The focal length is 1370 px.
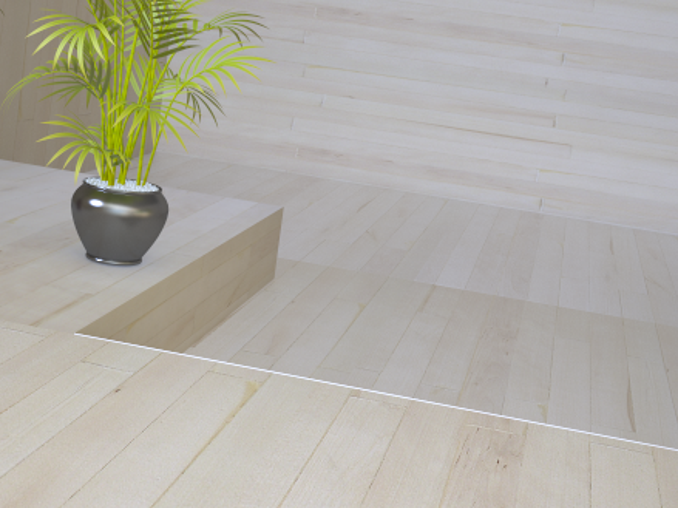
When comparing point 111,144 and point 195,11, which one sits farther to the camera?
point 195,11

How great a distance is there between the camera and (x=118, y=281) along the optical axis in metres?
3.42

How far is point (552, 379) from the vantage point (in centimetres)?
414

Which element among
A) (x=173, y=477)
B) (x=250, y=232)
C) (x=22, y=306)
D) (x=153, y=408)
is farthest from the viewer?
(x=250, y=232)

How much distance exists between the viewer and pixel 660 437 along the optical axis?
3715mm

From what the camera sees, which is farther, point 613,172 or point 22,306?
point 613,172

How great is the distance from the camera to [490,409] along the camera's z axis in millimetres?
3737

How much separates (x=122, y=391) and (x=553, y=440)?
819 millimetres

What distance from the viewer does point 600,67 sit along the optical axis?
737 centimetres

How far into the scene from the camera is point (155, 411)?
8.14ft

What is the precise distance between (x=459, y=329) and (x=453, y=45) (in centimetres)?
321

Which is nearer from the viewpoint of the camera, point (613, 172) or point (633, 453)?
point (633, 453)

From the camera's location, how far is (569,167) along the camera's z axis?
295 inches

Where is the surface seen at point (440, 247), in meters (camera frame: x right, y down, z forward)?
(0.45, -0.03, 6.06)

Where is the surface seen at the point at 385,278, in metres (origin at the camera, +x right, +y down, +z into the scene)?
(0.17, 0.09, 5.23)

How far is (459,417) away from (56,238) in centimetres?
155

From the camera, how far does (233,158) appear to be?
307 inches

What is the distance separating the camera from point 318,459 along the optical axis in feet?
7.75

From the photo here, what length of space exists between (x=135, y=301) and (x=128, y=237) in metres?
0.27

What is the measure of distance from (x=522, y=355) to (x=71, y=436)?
2309 mm

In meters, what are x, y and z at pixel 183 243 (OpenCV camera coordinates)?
(-0.46, -0.03, 4.00)

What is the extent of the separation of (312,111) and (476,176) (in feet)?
3.23

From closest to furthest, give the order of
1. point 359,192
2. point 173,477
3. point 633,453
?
point 173,477 → point 633,453 → point 359,192
